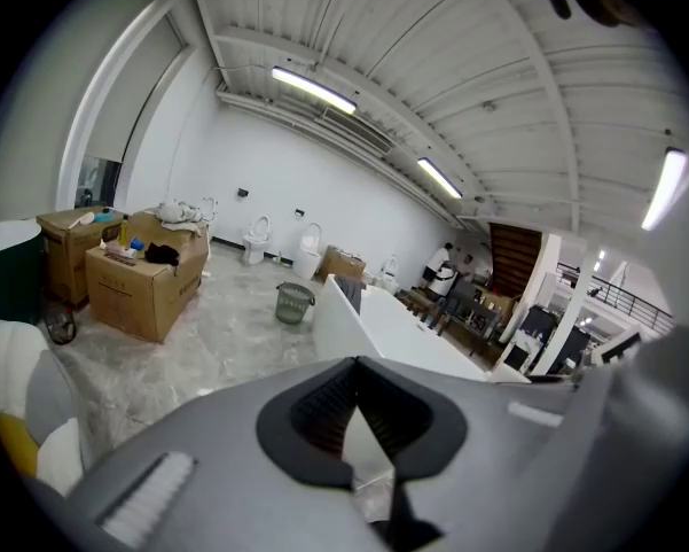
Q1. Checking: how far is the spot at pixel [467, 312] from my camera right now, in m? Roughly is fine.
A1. Depth: 3.16 m.

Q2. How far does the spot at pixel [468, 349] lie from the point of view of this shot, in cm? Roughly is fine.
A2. I'd say 264 cm.

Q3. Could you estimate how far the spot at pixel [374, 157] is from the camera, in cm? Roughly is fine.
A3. Somewhere near 278 cm.

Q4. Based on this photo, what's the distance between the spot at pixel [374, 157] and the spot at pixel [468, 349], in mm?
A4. My estimate is 3964 mm.

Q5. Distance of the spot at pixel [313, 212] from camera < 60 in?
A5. Nope

